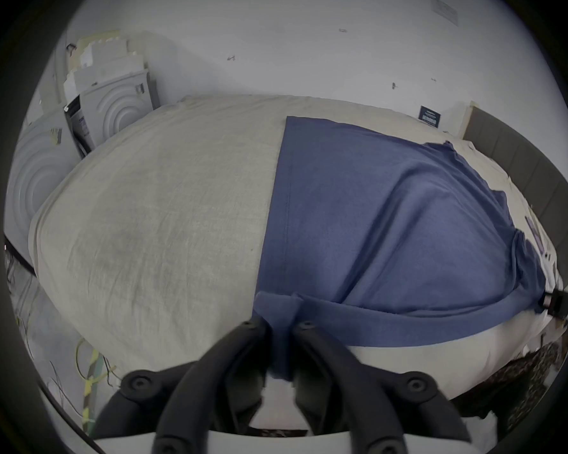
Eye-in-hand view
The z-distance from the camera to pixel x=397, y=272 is 13.8 cm.
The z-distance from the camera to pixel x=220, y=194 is 19.8 cm.
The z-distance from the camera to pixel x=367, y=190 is 21.1 cm.
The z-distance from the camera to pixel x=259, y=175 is 22.3 cm.
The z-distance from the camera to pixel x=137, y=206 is 18.6 cm.
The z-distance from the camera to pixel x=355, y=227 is 16.9 cm.
